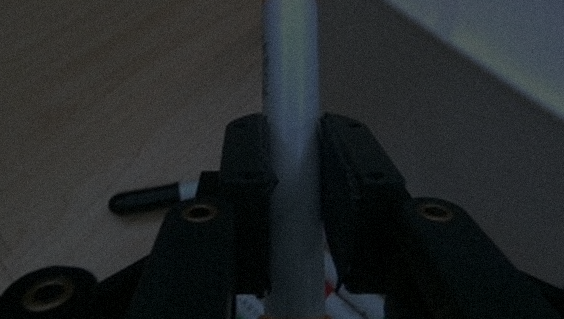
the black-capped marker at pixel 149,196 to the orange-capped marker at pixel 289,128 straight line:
19 cm
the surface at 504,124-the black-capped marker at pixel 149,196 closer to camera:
the surface at 504,124
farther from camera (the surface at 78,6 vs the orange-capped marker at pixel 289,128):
the surface at 78,6
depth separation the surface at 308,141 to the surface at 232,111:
21 cm
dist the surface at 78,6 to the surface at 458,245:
39 cm
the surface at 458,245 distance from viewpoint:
7 cm
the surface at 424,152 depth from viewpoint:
21 cm
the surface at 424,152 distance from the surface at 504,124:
5 cm
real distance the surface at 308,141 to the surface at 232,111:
22 cm
